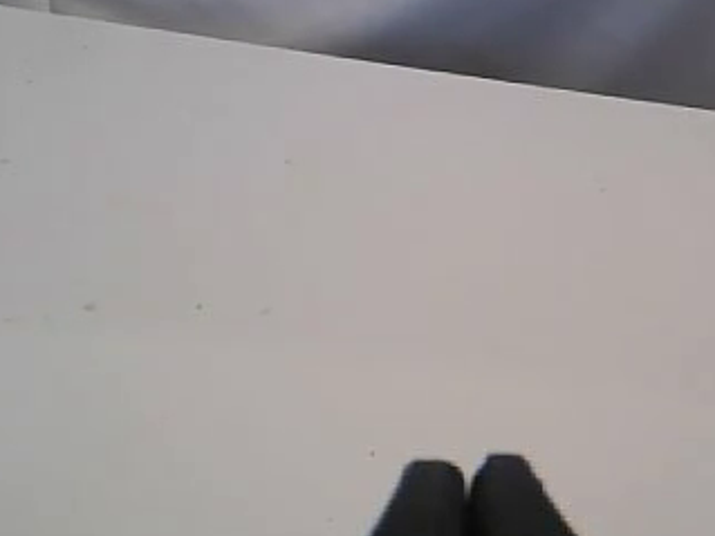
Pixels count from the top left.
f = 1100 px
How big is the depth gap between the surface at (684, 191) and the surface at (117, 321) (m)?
0.127 metres
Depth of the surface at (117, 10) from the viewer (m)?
0.900 metres
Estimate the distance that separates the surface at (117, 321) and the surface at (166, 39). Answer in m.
0.294 metres
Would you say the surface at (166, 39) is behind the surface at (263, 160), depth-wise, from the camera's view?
yes
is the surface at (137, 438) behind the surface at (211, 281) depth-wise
no
